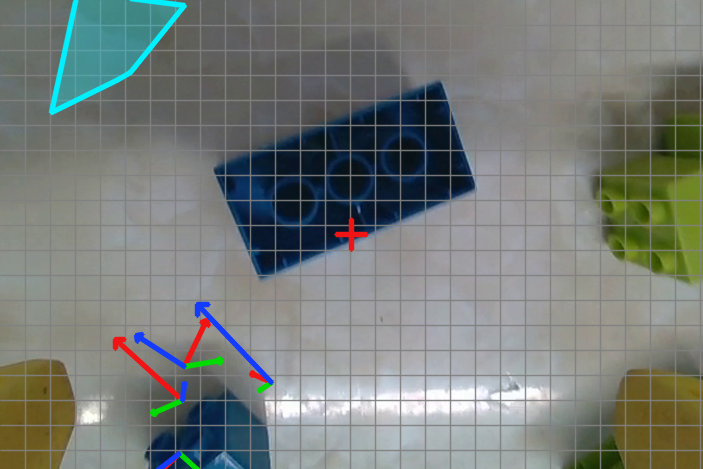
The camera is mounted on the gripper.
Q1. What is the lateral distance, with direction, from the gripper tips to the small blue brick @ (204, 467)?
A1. 35 mm to the left

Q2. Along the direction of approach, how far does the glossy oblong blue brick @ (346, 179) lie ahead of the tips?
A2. 65 mm

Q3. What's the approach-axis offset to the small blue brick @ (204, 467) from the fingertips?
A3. 23 mm

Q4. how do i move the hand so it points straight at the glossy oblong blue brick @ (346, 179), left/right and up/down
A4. 1 mm to the right, 11 mm up

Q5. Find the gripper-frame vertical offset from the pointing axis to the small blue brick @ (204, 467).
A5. 50 mm down

